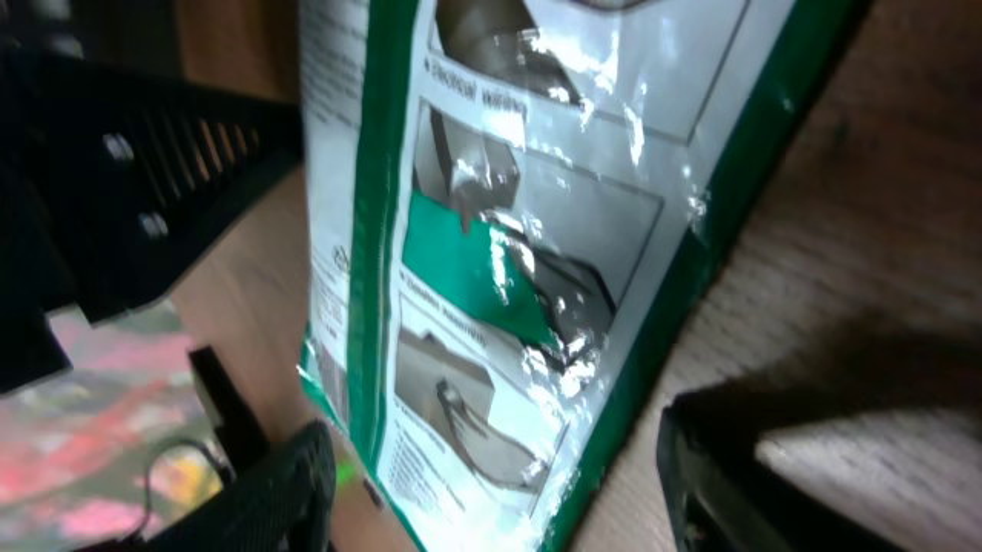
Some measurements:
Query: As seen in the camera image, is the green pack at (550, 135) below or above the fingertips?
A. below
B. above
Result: B
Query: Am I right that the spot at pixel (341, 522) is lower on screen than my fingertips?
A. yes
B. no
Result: A
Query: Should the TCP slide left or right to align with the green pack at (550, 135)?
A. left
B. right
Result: B
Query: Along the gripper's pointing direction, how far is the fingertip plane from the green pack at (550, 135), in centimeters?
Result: 1.0 cm
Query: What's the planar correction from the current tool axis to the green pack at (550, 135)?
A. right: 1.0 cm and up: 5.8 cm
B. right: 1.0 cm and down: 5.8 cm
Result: A
